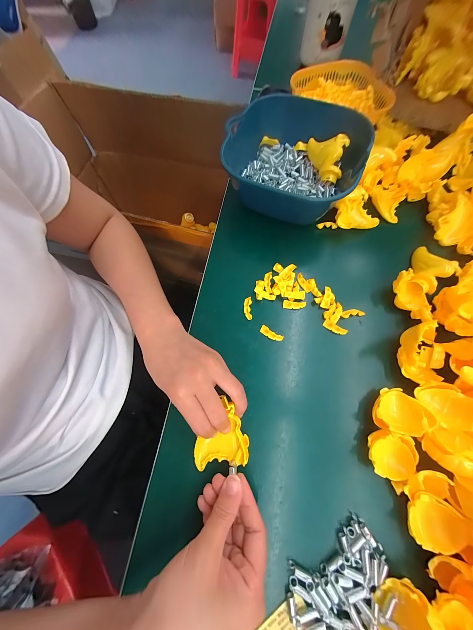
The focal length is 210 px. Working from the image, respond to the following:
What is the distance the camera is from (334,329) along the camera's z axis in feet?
0.867

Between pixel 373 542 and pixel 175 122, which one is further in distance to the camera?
pixel 175 122

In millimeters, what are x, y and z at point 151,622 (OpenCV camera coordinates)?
(-53, 192, 134)

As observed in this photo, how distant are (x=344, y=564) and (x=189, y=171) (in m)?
0.883

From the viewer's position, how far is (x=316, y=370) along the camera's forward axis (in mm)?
255

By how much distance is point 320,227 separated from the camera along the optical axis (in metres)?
0.319

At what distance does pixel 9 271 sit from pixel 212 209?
766mm

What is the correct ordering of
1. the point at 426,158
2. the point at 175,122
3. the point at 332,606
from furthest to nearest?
1. the point at 175,122
2. the point at 426,158
3. the point at 332,606

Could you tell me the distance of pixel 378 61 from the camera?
310 mm

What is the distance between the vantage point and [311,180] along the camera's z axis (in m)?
0.322

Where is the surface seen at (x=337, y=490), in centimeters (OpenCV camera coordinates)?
(10.2, 17.9, 21.7)

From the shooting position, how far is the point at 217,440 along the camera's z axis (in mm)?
229

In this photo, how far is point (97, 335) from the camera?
288 millimetres

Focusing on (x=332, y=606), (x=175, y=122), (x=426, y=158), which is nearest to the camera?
(x=332, y=606)

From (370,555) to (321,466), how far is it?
0.072 metres

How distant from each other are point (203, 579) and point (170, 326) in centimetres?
20.2

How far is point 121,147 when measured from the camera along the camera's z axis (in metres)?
0.653

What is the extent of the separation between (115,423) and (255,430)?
0.197 meters

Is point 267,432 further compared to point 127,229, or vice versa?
point 127,229

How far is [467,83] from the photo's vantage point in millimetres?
311

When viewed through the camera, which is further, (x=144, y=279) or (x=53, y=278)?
(x=144, y=279)

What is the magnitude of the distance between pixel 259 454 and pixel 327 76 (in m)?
0.579

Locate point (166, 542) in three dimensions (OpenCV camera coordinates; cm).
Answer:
(-6.5, 21.1, 19.8)
